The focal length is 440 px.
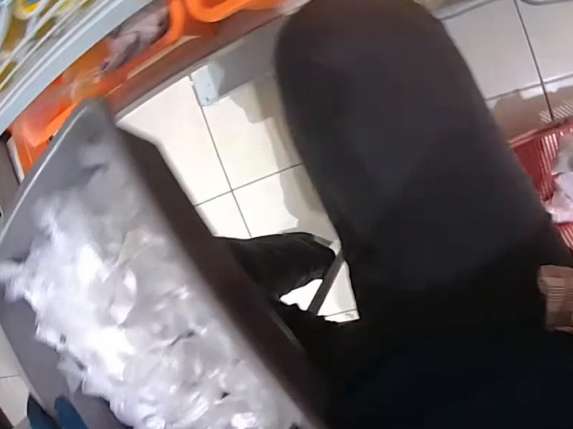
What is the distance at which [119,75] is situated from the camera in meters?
0.464

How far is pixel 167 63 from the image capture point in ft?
1.718

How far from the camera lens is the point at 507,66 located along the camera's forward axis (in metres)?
0.803

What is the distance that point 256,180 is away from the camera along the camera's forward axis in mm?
1073

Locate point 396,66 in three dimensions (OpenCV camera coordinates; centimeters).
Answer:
(8.6, -12.3, 34.2)

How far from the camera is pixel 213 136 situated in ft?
3.582

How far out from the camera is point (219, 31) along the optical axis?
0.517 metres

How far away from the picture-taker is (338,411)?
443 millimetres

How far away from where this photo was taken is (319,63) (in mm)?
364

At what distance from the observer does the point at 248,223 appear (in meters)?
1.124
